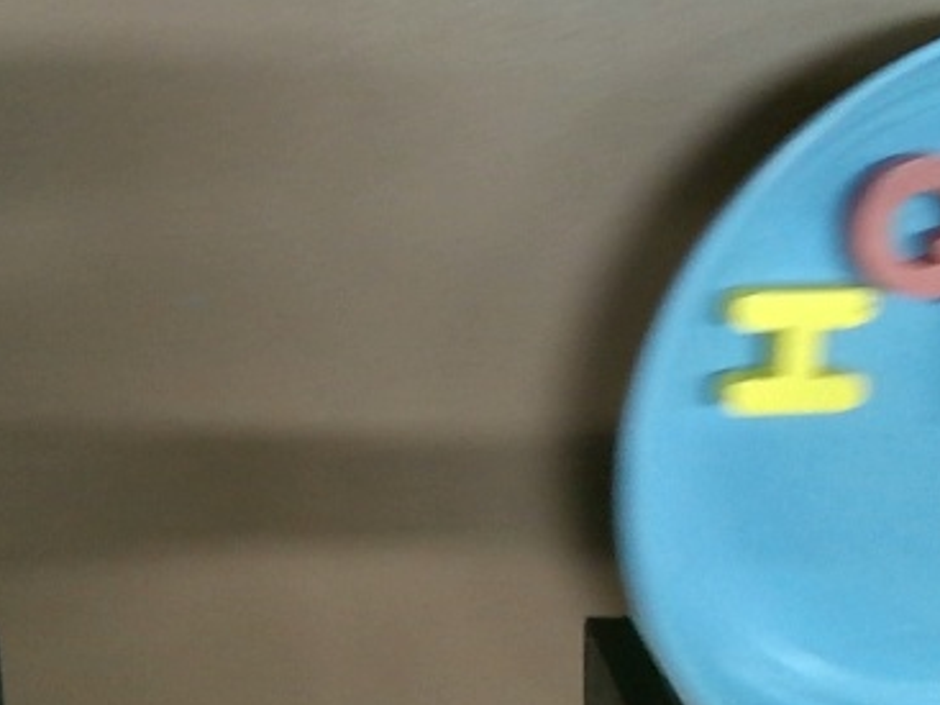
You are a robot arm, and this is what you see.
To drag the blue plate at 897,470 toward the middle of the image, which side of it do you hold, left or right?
left

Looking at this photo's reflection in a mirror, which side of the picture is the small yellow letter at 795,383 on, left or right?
left

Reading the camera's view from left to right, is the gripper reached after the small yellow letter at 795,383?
no

